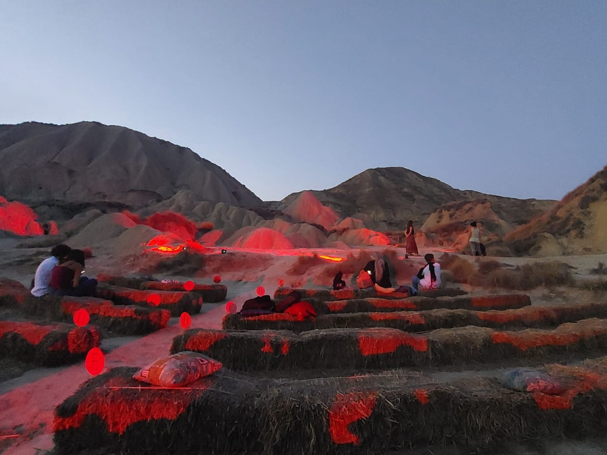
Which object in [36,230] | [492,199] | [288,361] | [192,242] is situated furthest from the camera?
[492,199]

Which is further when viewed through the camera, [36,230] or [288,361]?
[36,230]

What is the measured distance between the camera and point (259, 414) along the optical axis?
10.0 ft

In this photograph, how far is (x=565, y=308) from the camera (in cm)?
700

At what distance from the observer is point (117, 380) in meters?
3.37

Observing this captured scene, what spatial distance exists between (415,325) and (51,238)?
24784 mm

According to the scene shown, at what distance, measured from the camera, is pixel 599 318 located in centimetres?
699

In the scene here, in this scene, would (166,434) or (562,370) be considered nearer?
(166,434)

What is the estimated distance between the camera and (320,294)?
8778mm

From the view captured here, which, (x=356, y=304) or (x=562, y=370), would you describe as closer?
(x=562, y=370)

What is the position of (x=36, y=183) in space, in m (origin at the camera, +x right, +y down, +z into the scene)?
(-40.65, -6.73, 58.50)

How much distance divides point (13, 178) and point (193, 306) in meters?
63.1

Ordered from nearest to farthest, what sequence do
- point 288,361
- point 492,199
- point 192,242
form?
point 288,361 < point 192,242 < point 492,199

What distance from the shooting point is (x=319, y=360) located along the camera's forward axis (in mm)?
4979

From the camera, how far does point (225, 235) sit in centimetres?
3028

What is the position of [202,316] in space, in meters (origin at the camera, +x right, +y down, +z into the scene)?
(-2.25, 2.00, 8.37)

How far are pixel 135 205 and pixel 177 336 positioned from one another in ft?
186

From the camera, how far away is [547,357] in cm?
529

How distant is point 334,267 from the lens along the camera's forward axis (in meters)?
13.5

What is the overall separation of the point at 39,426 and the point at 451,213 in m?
37.0

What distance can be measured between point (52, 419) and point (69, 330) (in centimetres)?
192

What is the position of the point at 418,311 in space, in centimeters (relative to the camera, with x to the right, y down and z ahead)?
(232, 168, 730)

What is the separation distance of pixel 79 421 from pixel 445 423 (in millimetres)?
3045
